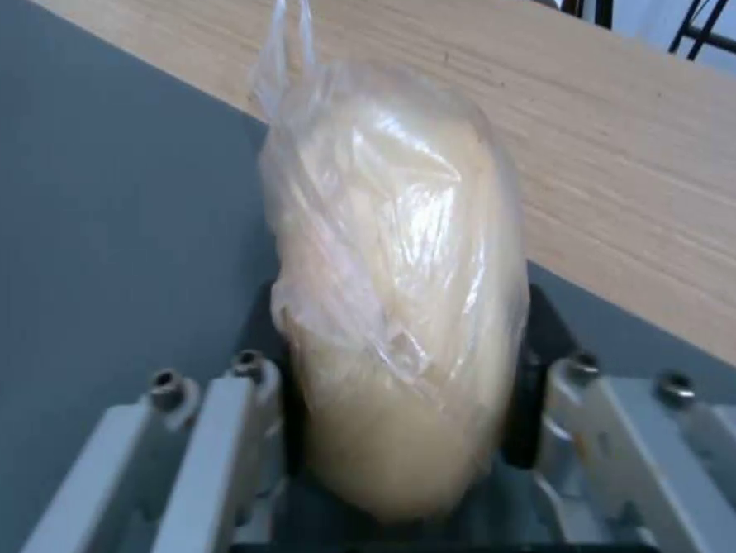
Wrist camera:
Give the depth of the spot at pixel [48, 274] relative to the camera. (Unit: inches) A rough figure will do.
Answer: 5 inches, roughly.
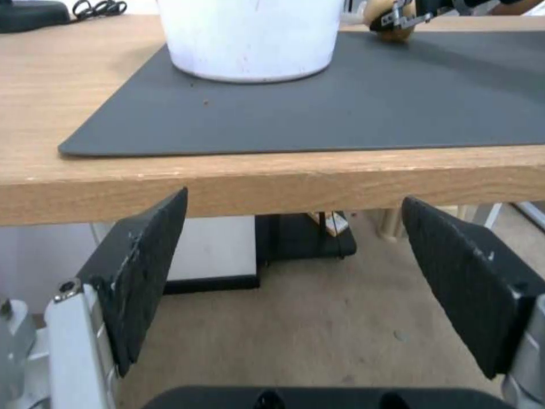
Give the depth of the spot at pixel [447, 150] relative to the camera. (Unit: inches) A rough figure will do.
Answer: 8 inches, roughly.
